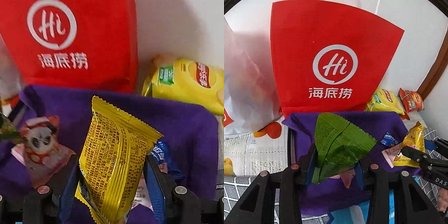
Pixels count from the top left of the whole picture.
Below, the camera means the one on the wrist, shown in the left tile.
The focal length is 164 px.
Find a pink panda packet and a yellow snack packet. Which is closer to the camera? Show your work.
Pink panda packet: pixel (43, 151), depth ≈ 18.7 cm
Yellow snack packet: pixel (117, 162), depth ≈ 9.0 cm
Comparison: 9.0 < 18.7
Closer: yellow snack packet
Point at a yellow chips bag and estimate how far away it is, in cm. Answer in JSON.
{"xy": [193, 86], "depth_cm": 25.1}
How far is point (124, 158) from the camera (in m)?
0.090
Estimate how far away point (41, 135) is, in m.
0.189
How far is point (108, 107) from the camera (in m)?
0.094
